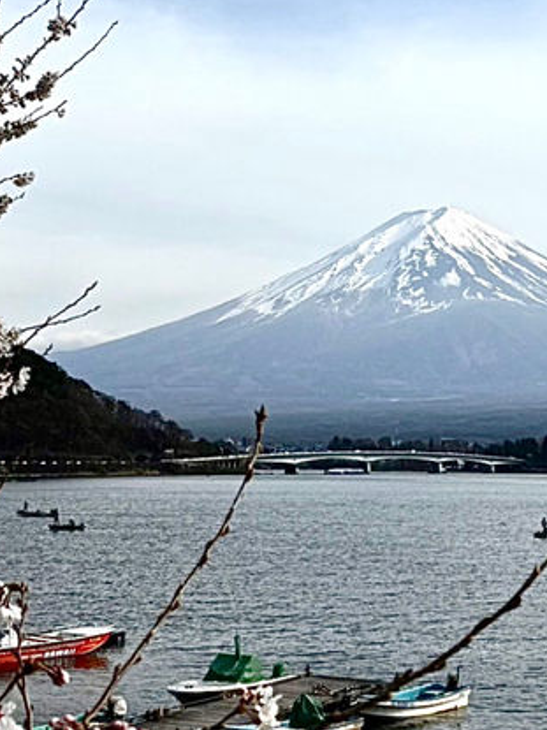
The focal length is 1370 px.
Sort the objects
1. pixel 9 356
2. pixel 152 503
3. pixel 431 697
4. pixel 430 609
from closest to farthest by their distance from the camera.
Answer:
pixel 9 356 < pixel 431 697 < pixel 430 609 < pixel 152 503

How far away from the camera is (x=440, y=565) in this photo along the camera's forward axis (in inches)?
1705

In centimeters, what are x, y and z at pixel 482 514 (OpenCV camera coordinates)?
(1102, 783, 7273)

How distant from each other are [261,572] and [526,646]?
48.2ft

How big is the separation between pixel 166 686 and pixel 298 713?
597cm

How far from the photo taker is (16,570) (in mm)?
42141

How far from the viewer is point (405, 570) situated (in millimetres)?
41230

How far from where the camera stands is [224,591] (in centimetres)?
3537

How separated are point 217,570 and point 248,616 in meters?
10.9

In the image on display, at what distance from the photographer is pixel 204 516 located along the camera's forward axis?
219ft

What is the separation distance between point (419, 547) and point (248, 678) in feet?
103

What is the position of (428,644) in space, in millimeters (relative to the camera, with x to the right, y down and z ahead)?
(2881, 5185, 25899)

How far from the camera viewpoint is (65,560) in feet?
149

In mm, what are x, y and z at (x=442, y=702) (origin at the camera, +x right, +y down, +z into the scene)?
(2261, 4505, 18687)

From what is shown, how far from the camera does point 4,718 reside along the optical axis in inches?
76.3

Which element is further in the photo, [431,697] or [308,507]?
[308,507]

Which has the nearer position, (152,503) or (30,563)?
(30,563)

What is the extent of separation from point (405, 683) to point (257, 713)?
390mm

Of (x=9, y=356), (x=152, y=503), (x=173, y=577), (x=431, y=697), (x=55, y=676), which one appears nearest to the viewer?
(x=55, y=676)

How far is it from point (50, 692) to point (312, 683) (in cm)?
412

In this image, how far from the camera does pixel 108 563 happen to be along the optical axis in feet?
143

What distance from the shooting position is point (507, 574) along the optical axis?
40.6 metres

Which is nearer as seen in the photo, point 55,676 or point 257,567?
point 55,676
